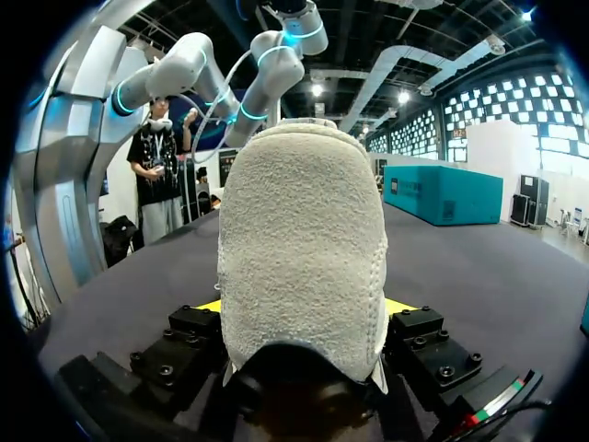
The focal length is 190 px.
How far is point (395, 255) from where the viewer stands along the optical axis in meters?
0.256

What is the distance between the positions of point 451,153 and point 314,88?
5.212 m

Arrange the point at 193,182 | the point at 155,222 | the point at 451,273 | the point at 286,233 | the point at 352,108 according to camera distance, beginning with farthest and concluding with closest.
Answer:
the point at 352,108
the point at 193,182
the point at 155,222
the point at 451,273
the point at 286,233

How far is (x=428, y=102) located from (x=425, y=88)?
23.97 inches

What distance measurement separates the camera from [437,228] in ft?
1.182

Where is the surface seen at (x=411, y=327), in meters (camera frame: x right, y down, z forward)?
(0.045, 0.043, 0.066)

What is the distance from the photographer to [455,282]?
0.556 ft

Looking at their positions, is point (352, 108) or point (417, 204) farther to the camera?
point (352, 108)

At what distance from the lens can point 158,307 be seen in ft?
0.464

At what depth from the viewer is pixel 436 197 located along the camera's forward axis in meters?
0.371

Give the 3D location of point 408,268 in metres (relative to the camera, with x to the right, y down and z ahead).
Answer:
(0.127, 0.053, 0.216)

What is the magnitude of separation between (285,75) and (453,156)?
22.140 ft

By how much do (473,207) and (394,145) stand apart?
289.86 inches

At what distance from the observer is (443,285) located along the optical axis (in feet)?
0.553

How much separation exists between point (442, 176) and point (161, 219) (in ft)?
5.127

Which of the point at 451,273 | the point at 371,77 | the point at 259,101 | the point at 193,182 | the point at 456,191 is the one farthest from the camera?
the point at 371,77

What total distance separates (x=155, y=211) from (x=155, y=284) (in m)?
1.259

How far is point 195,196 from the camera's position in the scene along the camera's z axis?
100.08 inches

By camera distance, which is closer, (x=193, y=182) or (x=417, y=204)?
(x=417, y=204)

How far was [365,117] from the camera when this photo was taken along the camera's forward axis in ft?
21.486

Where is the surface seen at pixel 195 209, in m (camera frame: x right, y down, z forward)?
(-1.657, -0.251, 2.539)

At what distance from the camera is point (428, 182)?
400 mm

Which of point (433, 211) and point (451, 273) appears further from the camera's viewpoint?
point (433, 211)
